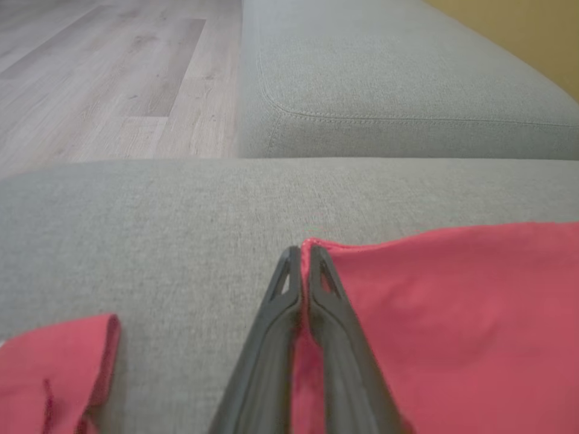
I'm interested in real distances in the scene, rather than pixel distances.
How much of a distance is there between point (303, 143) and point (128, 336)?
303 mm

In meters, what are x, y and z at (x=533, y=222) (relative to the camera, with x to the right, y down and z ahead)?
(0.154, 0.003, 0.176)

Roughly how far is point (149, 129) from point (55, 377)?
0.972 m

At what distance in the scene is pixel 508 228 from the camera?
0.168 meters

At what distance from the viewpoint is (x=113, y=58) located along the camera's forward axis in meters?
1.336

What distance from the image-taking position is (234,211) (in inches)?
7.53

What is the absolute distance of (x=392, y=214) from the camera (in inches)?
7.50

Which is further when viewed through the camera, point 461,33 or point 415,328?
point 461,33

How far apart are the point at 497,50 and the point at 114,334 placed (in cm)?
73.9

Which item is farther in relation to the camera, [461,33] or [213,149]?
[213,149]

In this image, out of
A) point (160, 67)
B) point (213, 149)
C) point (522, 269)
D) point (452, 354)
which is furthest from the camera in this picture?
point (160, 67)

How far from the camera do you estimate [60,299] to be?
143 mm

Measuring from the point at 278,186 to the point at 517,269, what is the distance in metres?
0.156

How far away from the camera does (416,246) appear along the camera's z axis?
155mm

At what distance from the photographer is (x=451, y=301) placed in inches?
5.57

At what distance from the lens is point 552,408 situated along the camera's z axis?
0.346 feet

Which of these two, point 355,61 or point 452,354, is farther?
point 355,61

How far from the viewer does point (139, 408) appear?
108 millimetres

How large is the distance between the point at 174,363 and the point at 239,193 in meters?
0.117

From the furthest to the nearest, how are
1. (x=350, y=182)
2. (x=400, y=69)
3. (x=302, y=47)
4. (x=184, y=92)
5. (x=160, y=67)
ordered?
(x=160, y=67) → (x=184, y=92) → (x=302, y=47) → (x=400, y=69) → (x=350, y=182)

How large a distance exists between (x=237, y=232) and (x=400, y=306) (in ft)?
0.321

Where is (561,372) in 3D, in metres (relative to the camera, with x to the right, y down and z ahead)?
(0.119, 0.068, 0.115)

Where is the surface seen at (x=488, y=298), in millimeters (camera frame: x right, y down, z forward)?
(102, 42, 143)
